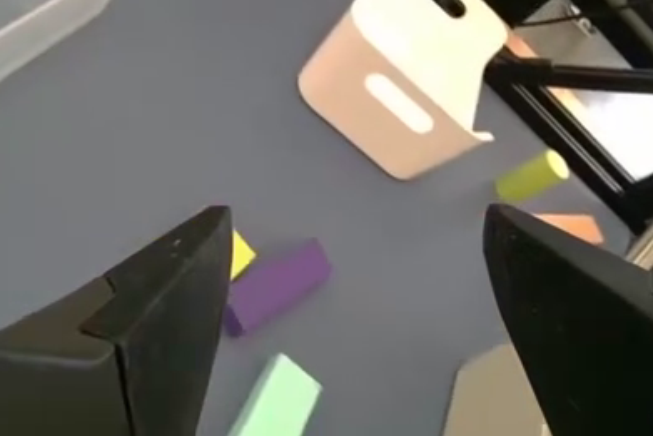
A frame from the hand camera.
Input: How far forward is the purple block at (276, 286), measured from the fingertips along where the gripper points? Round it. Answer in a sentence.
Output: The purple block at (276, 286) is 6 in ahead.
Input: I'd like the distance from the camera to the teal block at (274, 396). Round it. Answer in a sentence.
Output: Its depth is about 10 in.
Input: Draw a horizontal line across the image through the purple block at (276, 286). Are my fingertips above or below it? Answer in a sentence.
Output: The fingertips appear above the purple block at (276, 286) in the image.
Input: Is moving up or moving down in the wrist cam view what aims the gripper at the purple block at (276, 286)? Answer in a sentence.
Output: Move down in the image.
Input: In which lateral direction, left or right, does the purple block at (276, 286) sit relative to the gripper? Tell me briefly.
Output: Left for the purple block at (276, 286).
